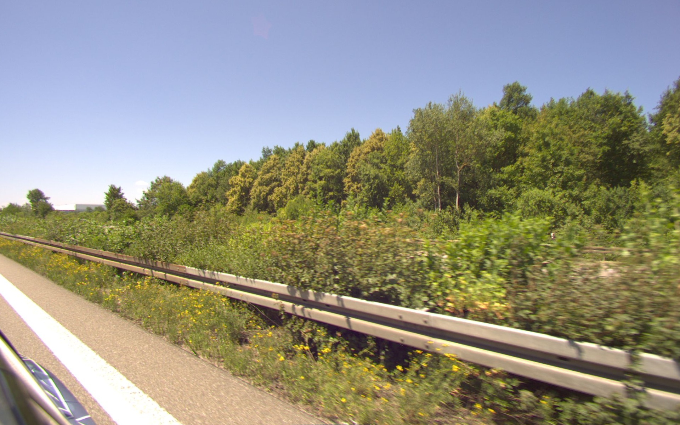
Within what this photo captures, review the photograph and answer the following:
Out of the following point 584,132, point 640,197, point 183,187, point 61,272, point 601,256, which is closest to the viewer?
point 601,256

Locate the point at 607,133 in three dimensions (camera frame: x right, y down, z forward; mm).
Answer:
(24281, -6708, 31441)

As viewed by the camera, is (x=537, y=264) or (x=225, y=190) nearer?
(x=537, y=264)

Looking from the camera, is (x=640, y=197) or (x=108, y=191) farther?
(x=108, y=191)

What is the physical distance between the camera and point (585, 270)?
2.57m

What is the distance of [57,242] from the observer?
11.4 m

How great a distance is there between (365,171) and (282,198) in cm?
1726

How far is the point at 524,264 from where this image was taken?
2.74m

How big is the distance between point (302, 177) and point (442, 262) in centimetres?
4831

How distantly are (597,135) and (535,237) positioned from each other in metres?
37.4

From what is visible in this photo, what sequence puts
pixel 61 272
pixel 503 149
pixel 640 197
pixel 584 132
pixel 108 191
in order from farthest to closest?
1. pixel 108 191
2. pixel 503 149
3. pixel 584 132
4. pixel 640 197
5. pixel 61 272

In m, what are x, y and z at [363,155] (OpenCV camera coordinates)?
(3.70, -7.01, 45.51)

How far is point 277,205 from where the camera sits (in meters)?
53.7

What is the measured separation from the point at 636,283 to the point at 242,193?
6338 centimetres

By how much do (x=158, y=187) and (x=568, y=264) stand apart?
78356mm

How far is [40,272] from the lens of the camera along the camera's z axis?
9.63 meters

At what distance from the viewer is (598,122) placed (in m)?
33.0

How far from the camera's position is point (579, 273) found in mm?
2336

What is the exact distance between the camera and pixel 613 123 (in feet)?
100

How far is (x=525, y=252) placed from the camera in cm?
294

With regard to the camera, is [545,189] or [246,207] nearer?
[545,189]

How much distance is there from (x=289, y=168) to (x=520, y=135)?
3227cm

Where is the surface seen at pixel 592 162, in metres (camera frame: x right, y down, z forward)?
(22.55, -4.12, 30.94)
